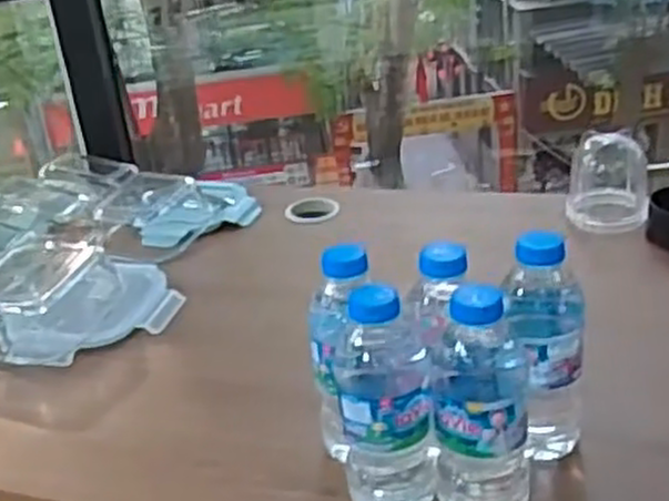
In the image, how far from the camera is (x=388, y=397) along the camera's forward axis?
535 mm

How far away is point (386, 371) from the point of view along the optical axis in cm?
53.6

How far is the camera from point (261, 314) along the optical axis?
0.838 m

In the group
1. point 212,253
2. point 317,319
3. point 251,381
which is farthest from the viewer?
point 212,253

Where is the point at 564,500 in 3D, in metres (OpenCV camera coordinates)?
(0.157, 0.171, 0.585)

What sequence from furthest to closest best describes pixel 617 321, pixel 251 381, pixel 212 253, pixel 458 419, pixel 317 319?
1. pixel 212 253
2. pixel 617 321
3. pixel 251 381
4. pixel 317 319
5. pixel 458 419

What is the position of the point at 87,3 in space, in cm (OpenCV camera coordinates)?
(-35.5, -35.4, 119.6)

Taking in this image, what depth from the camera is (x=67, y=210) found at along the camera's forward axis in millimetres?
1034

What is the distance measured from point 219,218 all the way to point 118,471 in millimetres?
414

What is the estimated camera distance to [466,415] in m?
0.520

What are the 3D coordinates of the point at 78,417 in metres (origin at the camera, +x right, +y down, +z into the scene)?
(-0.219, 0.143, 0.713)

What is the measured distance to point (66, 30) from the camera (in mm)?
1164

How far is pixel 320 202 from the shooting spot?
3.398 ft

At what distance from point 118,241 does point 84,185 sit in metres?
0.147

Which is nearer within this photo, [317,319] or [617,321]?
[317,319]

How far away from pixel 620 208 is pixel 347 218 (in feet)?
1.010

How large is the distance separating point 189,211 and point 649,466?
59.6cm

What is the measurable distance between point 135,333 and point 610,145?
0.537m

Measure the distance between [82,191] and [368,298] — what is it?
0.662m

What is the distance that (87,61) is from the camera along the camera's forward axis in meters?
1.209

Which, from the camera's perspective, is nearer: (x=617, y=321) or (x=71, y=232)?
(x=617, y=321)

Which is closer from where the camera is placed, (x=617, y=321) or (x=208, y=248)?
(x=617, y=321)

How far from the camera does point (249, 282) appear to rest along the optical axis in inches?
35.32
